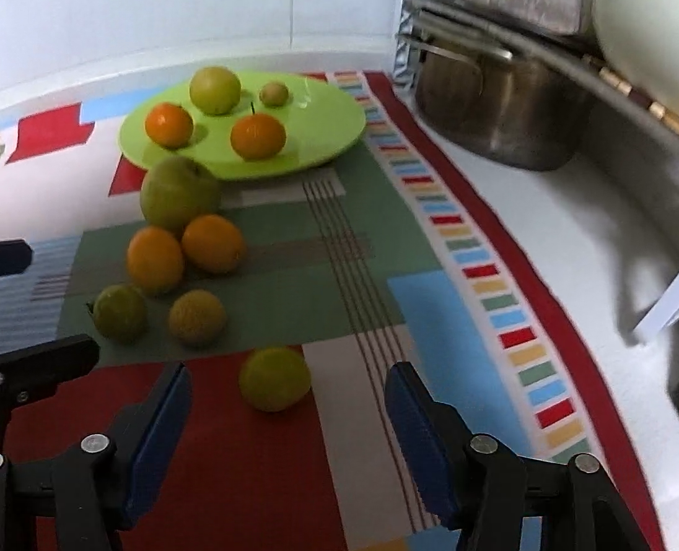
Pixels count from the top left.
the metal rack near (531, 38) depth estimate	22.0 centimeters.
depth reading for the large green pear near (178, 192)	19.4 centimeters.
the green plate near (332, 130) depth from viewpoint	30.5 centimeters.
